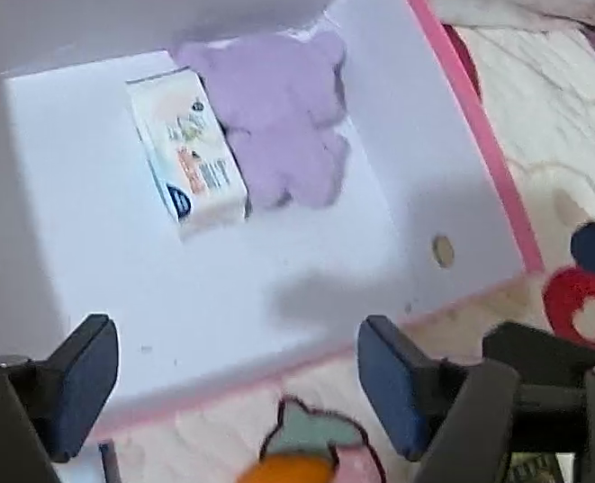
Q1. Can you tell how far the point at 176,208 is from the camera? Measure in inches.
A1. Around 13 in.

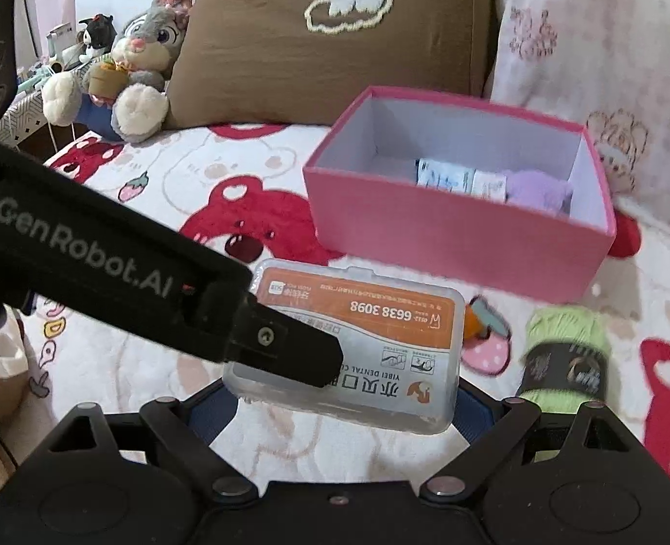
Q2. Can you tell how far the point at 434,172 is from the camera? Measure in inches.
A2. Around 17 in.

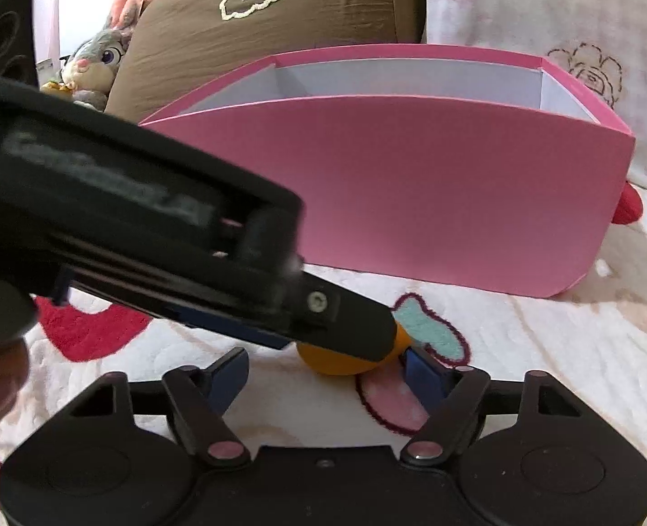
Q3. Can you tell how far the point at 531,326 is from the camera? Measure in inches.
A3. Around 6 in.

